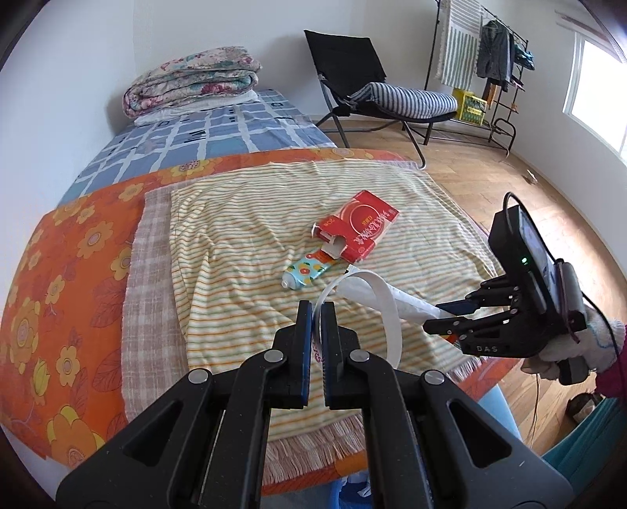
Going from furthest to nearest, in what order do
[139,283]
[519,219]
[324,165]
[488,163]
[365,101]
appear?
[488,163] > [365,101] > [324,165] > [139,283] > [519,219]

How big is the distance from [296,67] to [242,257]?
167.6 centimetres

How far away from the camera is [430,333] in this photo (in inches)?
8.94

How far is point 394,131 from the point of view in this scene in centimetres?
172.3

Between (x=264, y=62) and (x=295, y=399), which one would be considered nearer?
(x=295, y=399)

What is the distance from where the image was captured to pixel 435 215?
43.5 cm

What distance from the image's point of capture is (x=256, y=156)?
550 mm

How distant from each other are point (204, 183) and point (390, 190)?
37.2 cm

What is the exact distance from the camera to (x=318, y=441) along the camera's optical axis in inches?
6.98

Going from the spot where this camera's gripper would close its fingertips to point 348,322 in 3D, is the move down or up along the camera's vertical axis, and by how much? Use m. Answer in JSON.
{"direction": "down", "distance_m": 0.052}

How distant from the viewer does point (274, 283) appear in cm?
29.3

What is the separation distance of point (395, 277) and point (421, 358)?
118 mm

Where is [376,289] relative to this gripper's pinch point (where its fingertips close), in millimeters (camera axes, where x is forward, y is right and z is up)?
(19, 39, 8)

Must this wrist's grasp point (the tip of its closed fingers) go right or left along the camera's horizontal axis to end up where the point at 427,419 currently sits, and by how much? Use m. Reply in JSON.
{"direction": "right", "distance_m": 0.033}

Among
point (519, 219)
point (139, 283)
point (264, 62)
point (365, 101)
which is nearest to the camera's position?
point (519, 219)

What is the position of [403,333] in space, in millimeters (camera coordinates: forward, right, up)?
(259, 105, -101)

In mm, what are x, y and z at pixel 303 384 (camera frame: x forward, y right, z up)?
(67, -3, -43)

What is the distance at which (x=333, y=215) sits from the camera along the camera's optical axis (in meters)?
0.362

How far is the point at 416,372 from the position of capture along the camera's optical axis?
0.744ft

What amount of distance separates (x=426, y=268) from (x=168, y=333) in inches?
14.19

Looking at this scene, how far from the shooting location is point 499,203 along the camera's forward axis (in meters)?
1.152

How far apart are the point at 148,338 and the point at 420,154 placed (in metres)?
1.500

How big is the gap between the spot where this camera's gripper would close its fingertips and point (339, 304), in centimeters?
15.9

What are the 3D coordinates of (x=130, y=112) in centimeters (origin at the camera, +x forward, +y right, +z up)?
(80.0, -92.6, 67.9)

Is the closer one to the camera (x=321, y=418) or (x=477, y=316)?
(x=321, y=418)

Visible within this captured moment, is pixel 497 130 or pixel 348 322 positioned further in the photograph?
pixel 497 130

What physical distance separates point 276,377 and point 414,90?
3.936 feet
